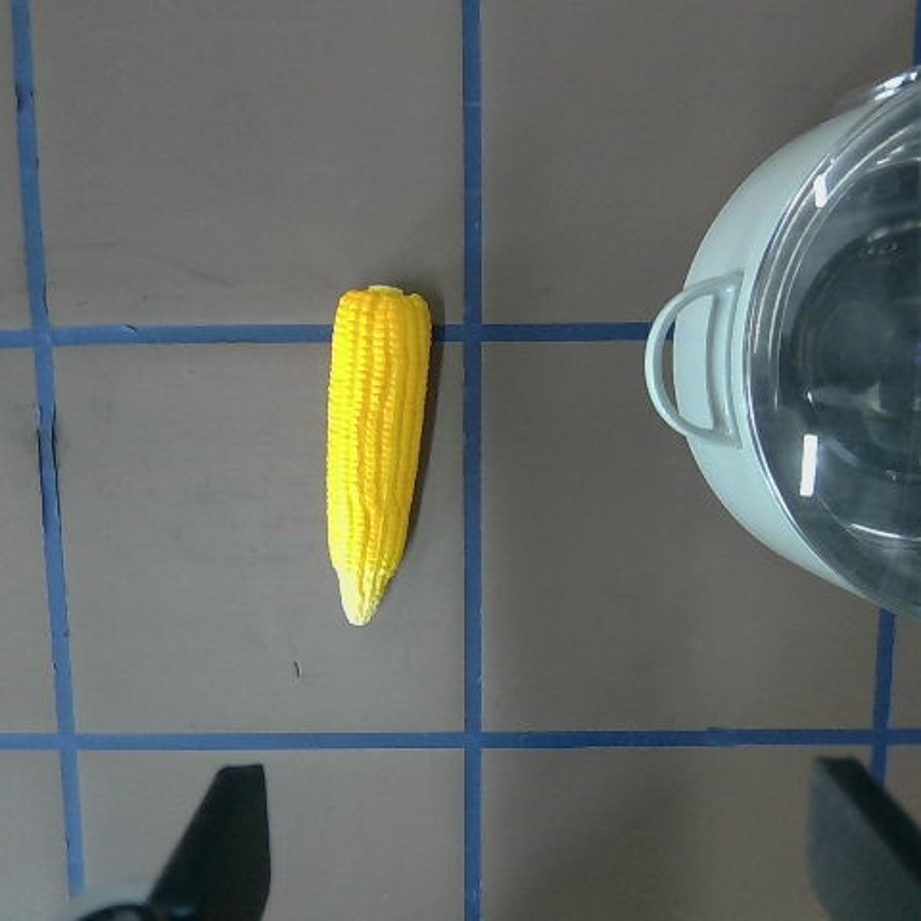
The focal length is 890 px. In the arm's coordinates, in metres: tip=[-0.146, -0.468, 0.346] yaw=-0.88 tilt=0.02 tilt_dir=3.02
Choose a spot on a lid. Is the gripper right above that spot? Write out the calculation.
Lid: pixel (910, 327)
Where the gripper would land: (492, 493)
Error right in the image: about 0.210 m
Error up in the image: about 0.090 m
Image right, in the arm's axes = (cos(yaw), sin(yaw)) = (cos(-0.88), sin(-0.88)) = (0.637, -0.771)
Image up, in the arm's axes = (-sin(yaw), cos(yaw)) = (0.771, 0.637)
Move = error right * image right + error up * image up = 0.210 * (0.637, -0.771) + 0.090 * (0.771, 0.637) = (0.203, -0.105) m
Target = tip + move = (-0.146, -0.468) + (0.203, -0.105) = (0.057, -0.573) m
Distance to move = sqrt(0.203^2 + (-0.105)^2) = 0.229 m
Lined up (within 0.02 m)? 0.229 >= 0.02, so no
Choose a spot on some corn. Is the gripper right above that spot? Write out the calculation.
Corn: pixel (382, 327)
Where the gripper would land: (492, 493)
Error right in the image: about -0.055 m
Error up in the image: about 0.092 m
Image right, in the arm's axes = (cos(yaw), sin(yaw)) = (cos(-0.88), sin(-0.88)) = (0.637, -0.771)
Image up, in the arm's axes = (-sin(yaw), cos(yaw)) = (0.771, 0.637)
Move = error right * image right + error up * image up = -0.055 * (0.637, -0.771) + 0.092 * (0.771, 0.637) = (0.036, 0.101) m
Target = tip + move = (-0.146, -0.468) + (0.036, 0.101) = (-0.110, -0.367) m
Distance to move = sqrt(0.036^2 + 0.101^2) = 0.107 m
Lined up (within 0.02 m)? 0.107 >= 0.02, so no
